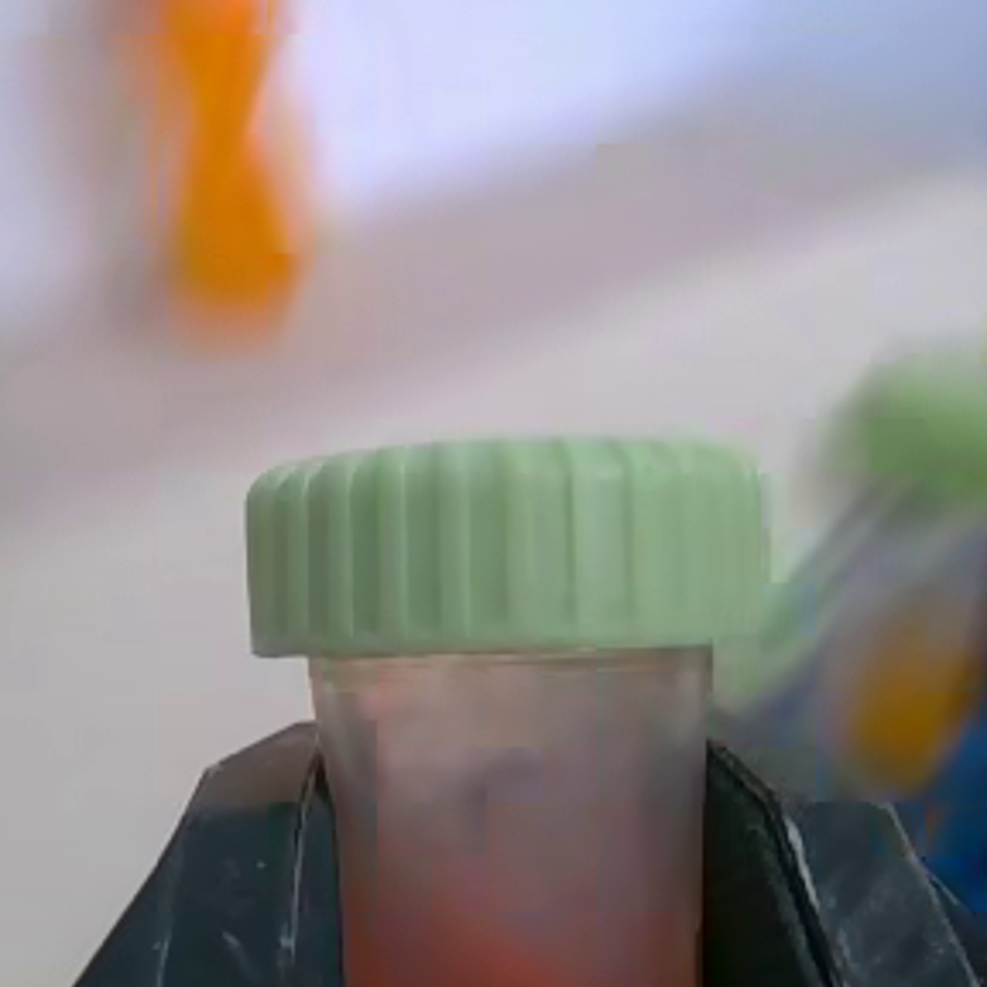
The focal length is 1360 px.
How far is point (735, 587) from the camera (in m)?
0.081
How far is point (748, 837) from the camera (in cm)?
7.7
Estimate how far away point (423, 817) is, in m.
0.082
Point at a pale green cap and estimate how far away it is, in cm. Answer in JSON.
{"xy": [519, 543], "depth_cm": 7.5}
